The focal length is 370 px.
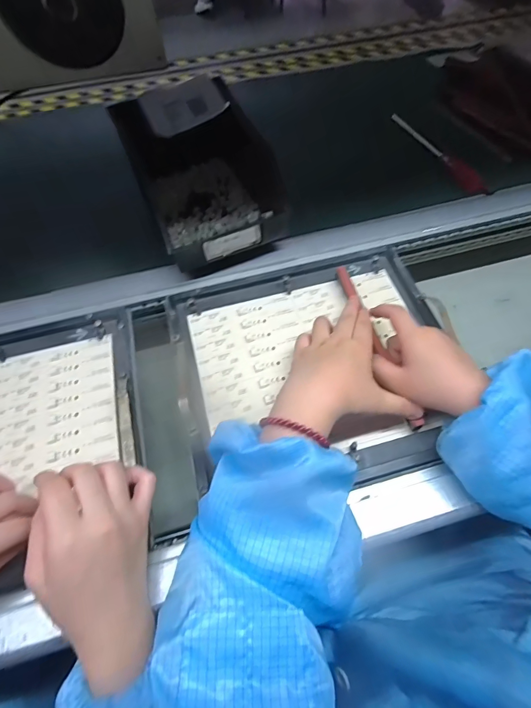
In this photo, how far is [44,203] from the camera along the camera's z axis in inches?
26.86

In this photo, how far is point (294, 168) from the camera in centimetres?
82.0

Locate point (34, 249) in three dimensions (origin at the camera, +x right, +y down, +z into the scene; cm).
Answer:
(-42.4, -19.2, 67.1)

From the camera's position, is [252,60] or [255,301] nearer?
[255,301]

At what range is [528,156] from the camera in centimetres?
54.7

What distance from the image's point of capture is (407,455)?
0.366 meters

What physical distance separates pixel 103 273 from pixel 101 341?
397 mm

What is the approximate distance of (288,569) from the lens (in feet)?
0.787

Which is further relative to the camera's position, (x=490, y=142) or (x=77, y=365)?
(x=490, y=142)

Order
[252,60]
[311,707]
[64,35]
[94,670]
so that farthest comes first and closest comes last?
[252,60]
[64,35]
[94,670]
[311,707]

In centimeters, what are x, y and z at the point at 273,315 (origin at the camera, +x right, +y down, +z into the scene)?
(1.0, -4.8, 44.9)

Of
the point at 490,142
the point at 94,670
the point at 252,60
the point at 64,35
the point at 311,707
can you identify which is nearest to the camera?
the point at 311,707

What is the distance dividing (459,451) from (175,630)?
25.1 centimetres

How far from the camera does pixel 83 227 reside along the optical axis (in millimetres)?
741

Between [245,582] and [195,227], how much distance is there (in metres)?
0.429

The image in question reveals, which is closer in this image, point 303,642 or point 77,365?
point 303,642

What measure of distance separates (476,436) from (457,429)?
0.014 meters

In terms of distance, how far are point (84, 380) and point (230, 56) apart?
2.519 m

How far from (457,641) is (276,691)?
17.9 centimetres

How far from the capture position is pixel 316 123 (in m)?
0.753

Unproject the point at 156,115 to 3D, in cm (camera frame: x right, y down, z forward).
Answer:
(-13.6, -29.9, 45.8)

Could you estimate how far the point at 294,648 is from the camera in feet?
0.752

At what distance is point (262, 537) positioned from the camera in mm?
250
